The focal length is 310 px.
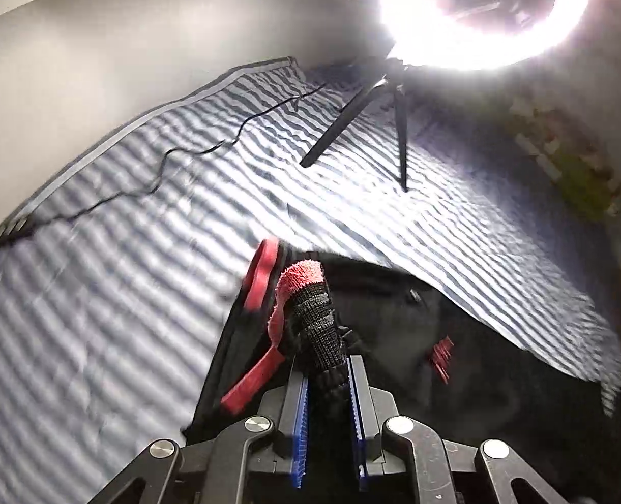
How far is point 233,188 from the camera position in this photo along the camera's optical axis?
11.32 inches

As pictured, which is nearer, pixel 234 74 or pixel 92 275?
pixel 92 275

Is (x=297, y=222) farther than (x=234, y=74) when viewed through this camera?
No

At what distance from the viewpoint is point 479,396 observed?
253 millimetres

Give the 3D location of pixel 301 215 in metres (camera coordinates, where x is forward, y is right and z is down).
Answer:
(0.299, -0.008, -0.036)

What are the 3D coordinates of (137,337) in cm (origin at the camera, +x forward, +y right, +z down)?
(19.1, -12.5, 5.8)

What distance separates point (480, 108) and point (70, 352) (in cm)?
117.4

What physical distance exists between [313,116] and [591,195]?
1.126m

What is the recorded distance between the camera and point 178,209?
0.825ft

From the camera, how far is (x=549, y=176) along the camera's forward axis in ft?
2.831

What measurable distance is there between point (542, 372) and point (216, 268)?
42.1cm

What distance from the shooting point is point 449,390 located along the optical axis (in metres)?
0.246

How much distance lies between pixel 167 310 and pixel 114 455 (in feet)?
0.381

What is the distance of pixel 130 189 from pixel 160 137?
0.080m

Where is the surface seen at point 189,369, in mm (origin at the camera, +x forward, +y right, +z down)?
(201, -89, 83)

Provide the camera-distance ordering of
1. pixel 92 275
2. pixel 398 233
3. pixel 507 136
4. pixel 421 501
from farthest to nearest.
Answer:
pixel 507 136, pixel 398 233, pixel 92 275, pixel 421 501

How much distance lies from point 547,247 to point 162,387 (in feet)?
2.436

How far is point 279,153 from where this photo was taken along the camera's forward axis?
344 mm

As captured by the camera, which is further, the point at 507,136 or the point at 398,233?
the point at 507,136

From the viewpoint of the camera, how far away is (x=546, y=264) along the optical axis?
507 mm

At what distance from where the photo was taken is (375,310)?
0.878ft

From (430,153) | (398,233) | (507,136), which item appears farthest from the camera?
(507,136)

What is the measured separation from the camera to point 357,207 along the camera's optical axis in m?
0.336
